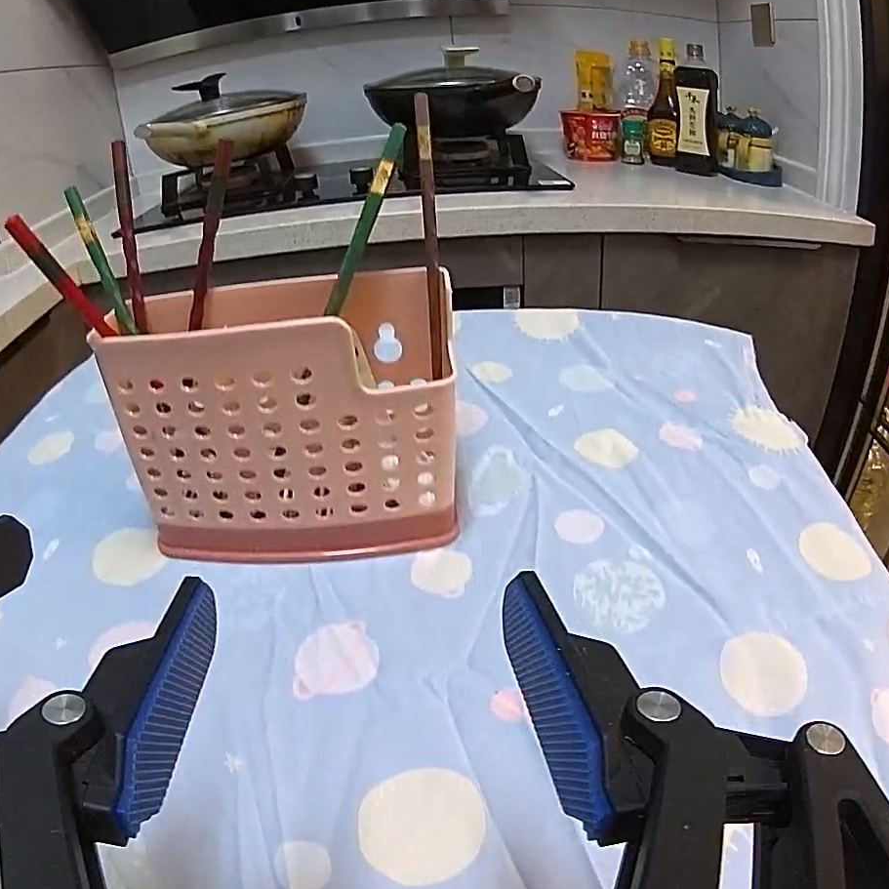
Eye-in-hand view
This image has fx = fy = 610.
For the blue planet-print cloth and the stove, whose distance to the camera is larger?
stove
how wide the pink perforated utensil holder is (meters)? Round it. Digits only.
0.18
